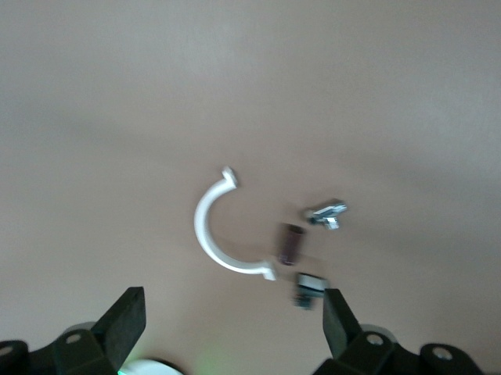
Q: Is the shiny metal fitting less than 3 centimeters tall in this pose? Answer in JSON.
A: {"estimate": true}
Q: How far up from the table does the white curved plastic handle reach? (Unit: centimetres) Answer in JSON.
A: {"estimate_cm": 2.0}
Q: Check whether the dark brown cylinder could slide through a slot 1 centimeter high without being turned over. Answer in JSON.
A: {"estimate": false}
